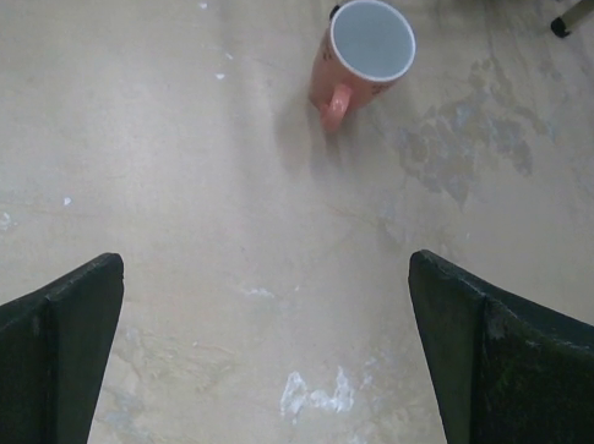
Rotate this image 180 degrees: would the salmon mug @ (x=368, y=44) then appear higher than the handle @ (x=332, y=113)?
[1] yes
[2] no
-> 2
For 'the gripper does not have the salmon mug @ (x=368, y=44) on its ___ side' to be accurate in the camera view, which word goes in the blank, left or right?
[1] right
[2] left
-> 2
